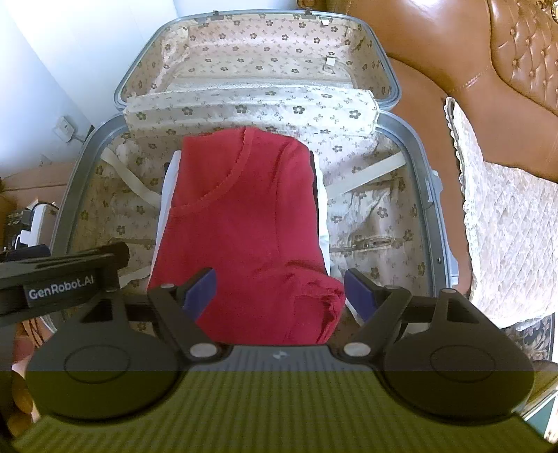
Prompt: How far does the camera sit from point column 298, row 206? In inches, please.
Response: Roughly 10.0 in.

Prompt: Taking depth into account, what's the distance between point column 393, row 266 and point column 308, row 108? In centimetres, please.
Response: The distance is about 22.9 cm.

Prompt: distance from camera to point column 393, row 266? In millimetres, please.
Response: Its depth is about 306 mm.

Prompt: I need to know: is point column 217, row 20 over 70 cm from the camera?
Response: no

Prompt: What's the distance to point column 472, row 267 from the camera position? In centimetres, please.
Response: 36.1 cm or so.

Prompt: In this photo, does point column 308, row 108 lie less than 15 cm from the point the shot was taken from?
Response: no

